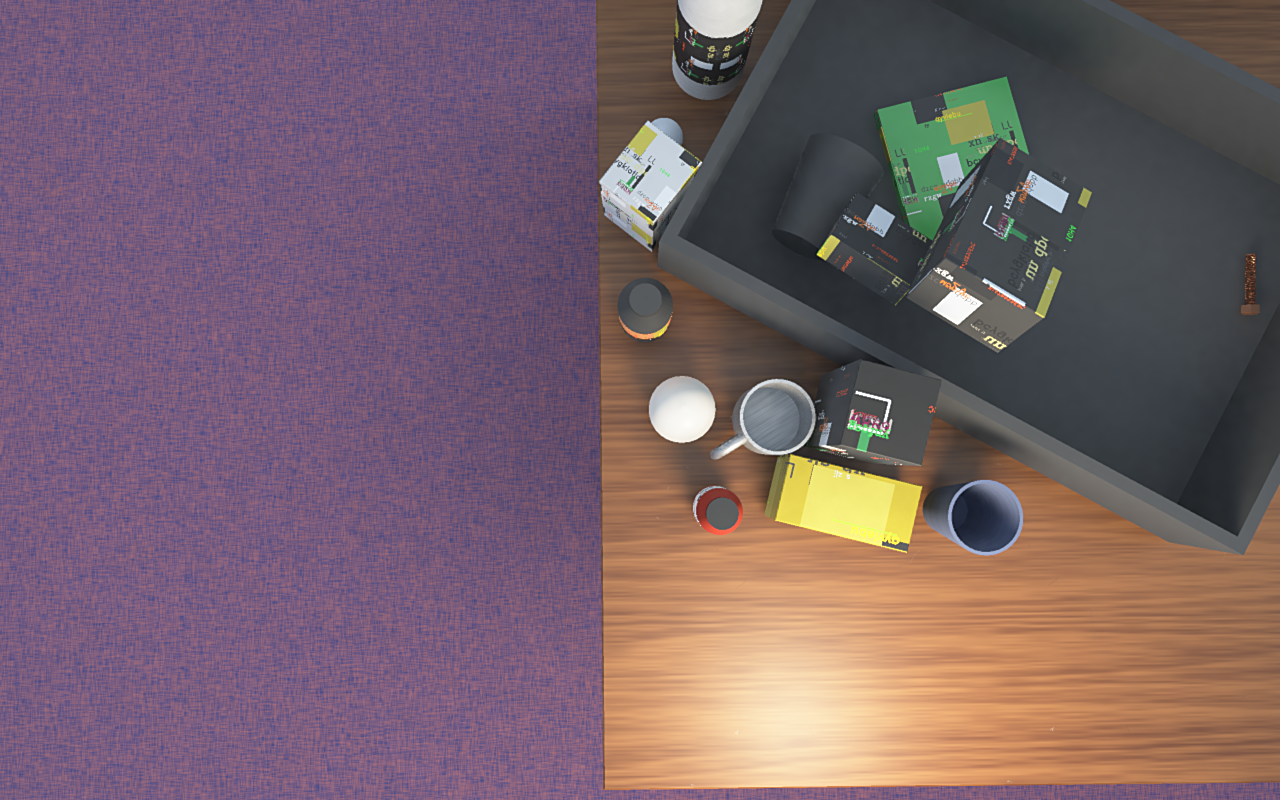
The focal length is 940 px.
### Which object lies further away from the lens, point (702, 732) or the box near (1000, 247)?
point (702, 732)

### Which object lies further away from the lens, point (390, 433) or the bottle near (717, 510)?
point (390, 433)

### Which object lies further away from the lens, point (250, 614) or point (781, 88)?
point (250, 614)

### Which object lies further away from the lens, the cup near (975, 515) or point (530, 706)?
point (530, 706)

